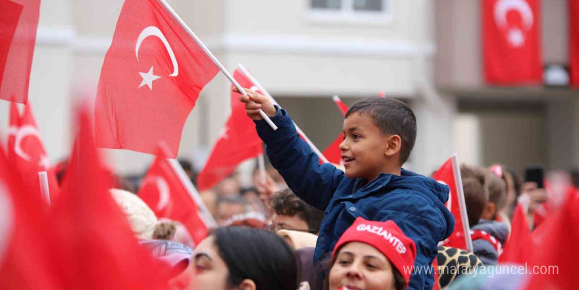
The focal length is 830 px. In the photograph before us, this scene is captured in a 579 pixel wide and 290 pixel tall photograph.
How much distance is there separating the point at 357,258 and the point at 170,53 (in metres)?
1.59

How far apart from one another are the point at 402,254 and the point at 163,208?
4.36 meters

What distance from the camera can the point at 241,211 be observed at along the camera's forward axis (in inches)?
282

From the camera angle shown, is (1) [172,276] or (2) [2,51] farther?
(2) [2,51]

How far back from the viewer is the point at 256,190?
971cm

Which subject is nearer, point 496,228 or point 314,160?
point 314,160

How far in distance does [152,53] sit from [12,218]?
82.7 inches

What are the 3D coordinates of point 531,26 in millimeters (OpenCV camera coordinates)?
(5337, -2607, 18406)

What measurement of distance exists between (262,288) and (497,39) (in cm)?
1644

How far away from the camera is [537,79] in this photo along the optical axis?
60.9 feet

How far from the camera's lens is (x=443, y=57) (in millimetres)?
18641

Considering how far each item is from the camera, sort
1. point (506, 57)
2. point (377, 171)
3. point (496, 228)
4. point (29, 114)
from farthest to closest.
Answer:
point (506, 57)
point (29, 114)
point (496, 228)
point (377, 171)

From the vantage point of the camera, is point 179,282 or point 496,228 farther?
point 496,228

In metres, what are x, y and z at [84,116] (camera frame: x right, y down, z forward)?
(-0.47, -0.06, 1.90)

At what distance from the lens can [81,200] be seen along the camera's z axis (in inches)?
75.9

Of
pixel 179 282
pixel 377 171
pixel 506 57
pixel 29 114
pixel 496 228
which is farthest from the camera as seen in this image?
pixel 506 57

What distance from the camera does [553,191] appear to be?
20.9 ft

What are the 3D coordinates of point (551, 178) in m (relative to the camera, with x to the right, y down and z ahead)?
(5.55, 0.70, 17.64)

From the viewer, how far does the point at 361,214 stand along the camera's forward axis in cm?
311

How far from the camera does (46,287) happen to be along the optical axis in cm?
190

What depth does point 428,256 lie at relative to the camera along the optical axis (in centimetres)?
304

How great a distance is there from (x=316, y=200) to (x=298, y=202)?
82 centimetres

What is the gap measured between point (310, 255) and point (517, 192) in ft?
13.0
